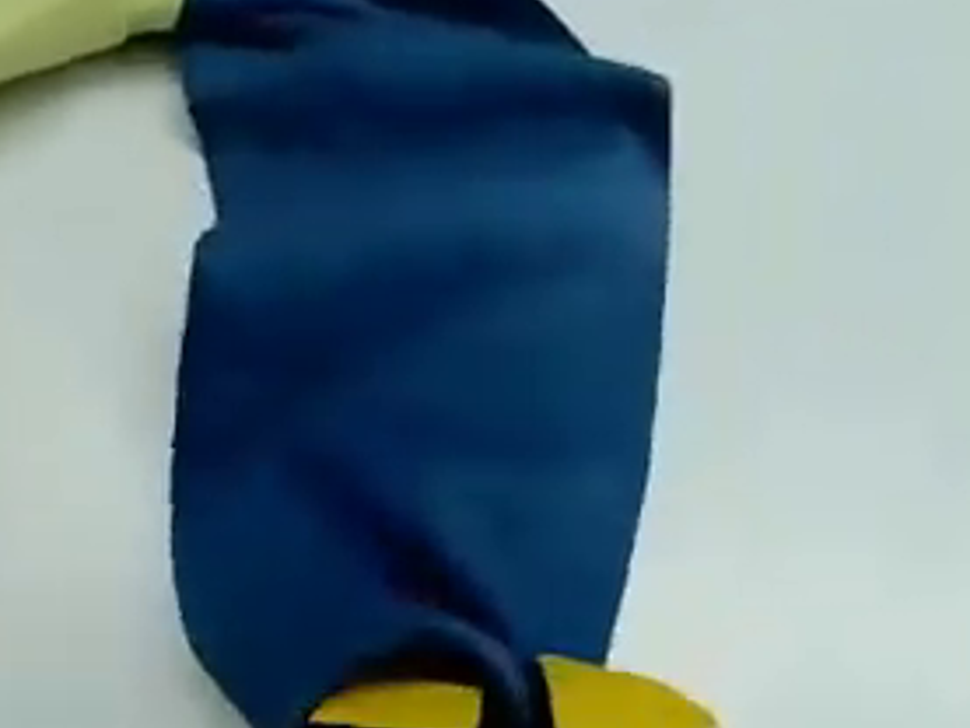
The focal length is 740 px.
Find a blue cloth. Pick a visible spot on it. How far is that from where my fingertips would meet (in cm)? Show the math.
Where the fingertips would meet: at (563, 618), depth: about 12.8 cm
Blue cloth: at (428, 281), depth: about 15.4 cm
Ahead = object depth - fingertip depth = 15.4 - 12.8 = 2.6 cm
Right of the fingertips: about -2.7 cm
Down from the fingertips: about -6.3 cm
Distance = sqrt(ahead^2 + right^2 + down^2) = sqrt(2.6^2 + (-2.7)^2 + (-6.3)^2) = 7.3 cm
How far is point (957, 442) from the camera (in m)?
0.16
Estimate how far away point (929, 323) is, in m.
0.18
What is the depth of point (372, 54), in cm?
17.7
